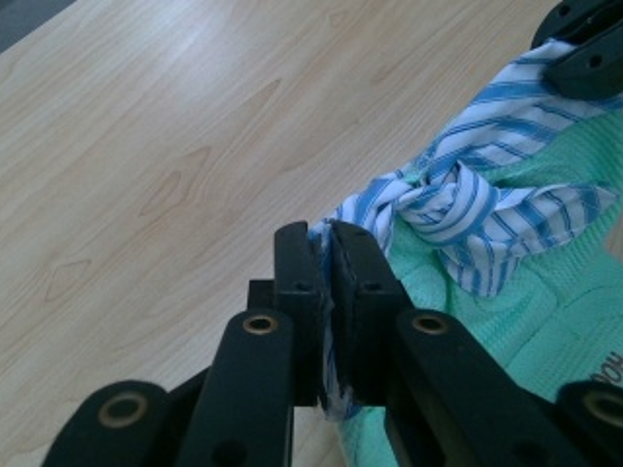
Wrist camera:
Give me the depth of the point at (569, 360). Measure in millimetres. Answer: Close to 213 mm.
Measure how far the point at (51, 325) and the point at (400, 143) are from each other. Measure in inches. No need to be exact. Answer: Estimated: 9 in.
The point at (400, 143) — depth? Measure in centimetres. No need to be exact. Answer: 27 cm or so.
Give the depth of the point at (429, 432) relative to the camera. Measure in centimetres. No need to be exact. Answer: Maybe 7 cm.
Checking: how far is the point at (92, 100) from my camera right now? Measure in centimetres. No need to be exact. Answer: 28 cm, roughly.
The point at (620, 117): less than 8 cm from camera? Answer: No.
